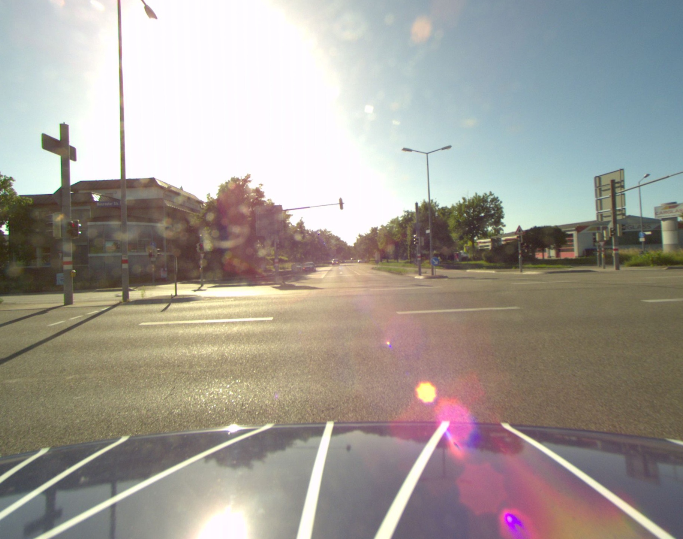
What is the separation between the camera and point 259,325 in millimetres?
7879

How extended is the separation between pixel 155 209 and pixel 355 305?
1469 inches

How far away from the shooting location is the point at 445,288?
589 inches

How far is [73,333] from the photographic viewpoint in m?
7.58

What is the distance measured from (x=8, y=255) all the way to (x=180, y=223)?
1652 cm

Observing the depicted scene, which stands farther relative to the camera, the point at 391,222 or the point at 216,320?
the point at 391,222

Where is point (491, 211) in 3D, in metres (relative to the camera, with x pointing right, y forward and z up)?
(21.85, 50.22, 8.58)

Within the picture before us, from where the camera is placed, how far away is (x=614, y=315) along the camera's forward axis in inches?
323

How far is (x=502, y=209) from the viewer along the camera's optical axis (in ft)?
171

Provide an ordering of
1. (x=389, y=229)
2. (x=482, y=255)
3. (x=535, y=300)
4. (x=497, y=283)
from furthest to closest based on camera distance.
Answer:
(x=389, y=229), (x=482, y=255), (x=497, y=283), (x=535, y=300)

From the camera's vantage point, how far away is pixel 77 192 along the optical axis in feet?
139

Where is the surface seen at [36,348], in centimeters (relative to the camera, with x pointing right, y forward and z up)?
(-583, 641, -149)

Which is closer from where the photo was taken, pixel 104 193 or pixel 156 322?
pixel 156 322

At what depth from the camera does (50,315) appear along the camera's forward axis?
32.2 ft

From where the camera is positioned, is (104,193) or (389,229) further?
(389,229)

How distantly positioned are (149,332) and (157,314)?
2.44 meters

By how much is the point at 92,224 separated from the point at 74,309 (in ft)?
94.2

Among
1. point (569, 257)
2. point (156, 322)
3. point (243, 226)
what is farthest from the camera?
point (569, 257)

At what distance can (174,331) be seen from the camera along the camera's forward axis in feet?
24.5

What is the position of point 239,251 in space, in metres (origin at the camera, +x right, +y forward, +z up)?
(-12.17, 40.07, 2.19)

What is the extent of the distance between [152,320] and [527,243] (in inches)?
1936

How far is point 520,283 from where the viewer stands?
54.9 feet

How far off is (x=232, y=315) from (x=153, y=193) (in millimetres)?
39379
